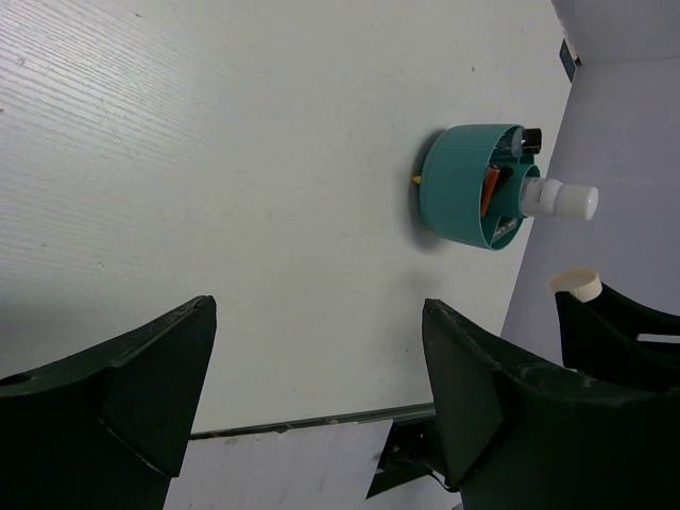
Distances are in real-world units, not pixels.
How far is it from the point at x=112, y=290 over to the point at x=295, y=198? Answer: approx. 17.4 centimeters
Give me the depth of the point at x=361, y=474. Answer: approx. 56.9 centimeters
How much extra distance from the camera does the point at x=356, y=176 have compared with the point at x=496, y=451? Answer: approx. 35.8 centimeters
how far is the point at x=361, y=474 from the point at x=454, y=174 in real life Answer: approx. 41.4 centimeters
How far into the scene is the point at x=112, y=290, counting from the camera? Answer: approx. 28.7 centimeters
From this vantage point, how far off is the point at x=295, y=198? Answer: approx. 38.7 centimeters
Work out how far the point at x=156, y=104 is from the camera's viewpoint. Answer: approx. 28.2 centimeters
So how far away from us is the point at x=454, y=174 in this picture? Answer: approx. 46.2 centimeters
